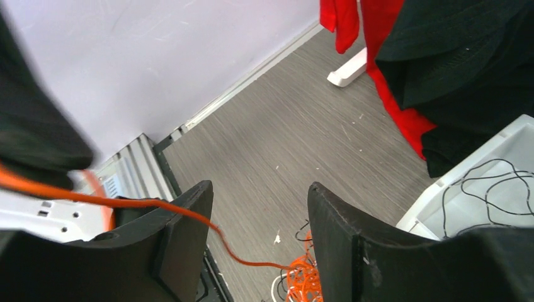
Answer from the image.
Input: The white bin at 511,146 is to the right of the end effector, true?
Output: Yep
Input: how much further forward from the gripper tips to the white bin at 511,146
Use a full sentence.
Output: The forward distance from the fingertips along the gripper's pointing direction to the white bin at 511,146 is 12.2 centimetres.
